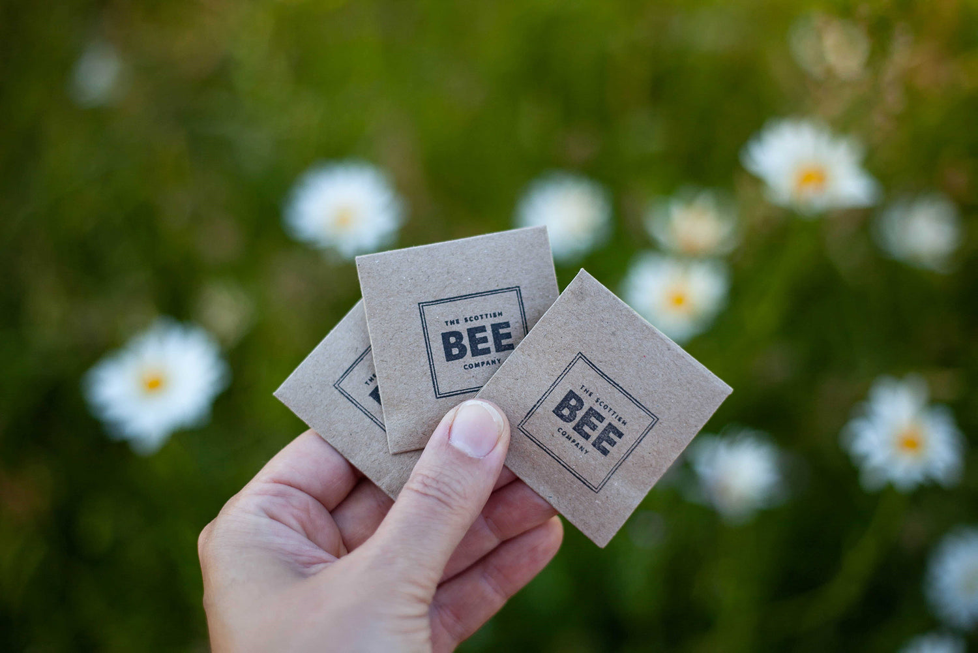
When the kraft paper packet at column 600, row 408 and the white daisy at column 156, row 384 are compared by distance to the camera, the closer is the kraft paper packet.
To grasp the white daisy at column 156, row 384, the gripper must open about two inches.
